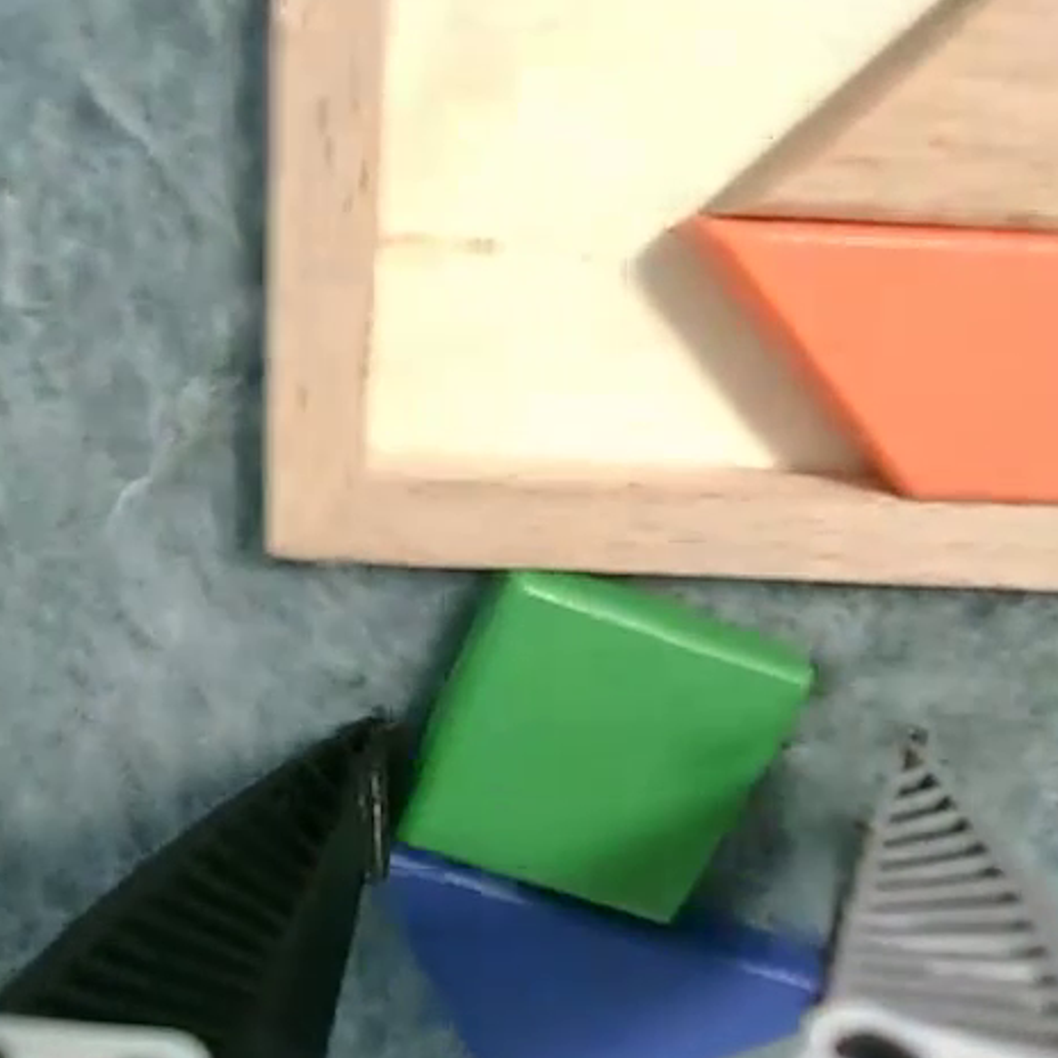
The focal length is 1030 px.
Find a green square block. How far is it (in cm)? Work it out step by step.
Position in the image: (609, 721)
Edge pixels: (444, 690), (747, 791)
Span in the image = √((747 − 444)² + (791 − 690)²) = 319 px
Physical span ≈ 3.5 cm
Depth = focal length × physical span / span in the image = 1030 × 3.5 / 319 = 11.3 cm
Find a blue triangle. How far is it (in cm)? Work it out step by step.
Position in the image: (568, 995)
Edge pixels: (421, 960), (777, 1038)
Span in the image = √((777 − 421)² + (1038 − 960)²) = 364 px
Physical span ≈ 4.5 cm
Depth = focal length × physical span / span in the image = 1030 × 4.5 / 364 = 12.7 cm
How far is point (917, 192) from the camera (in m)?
0.089
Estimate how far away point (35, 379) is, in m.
0.105
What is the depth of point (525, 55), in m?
0.090
